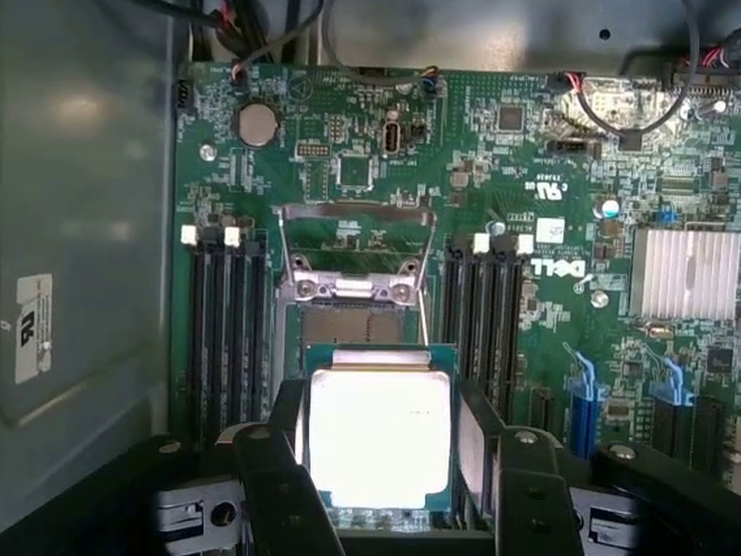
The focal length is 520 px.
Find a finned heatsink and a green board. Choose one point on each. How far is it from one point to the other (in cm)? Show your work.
Finned heatsink: pixel (685, 270), depth ≈ 23.5 cm
Green board: pixel (500, 152), depth ≈ 24.6 cm
Difference in the image plane ≈ 10.0 cm
Depth difference = 24.6 - 23.5 = 1.1 cm
Total distance = √(difference in the image plane² + depth difference²) = √(10.0² + 1.1²) = 10.1 cm
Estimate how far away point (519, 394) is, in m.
0.253
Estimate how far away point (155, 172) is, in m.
0.237
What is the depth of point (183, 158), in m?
0.252
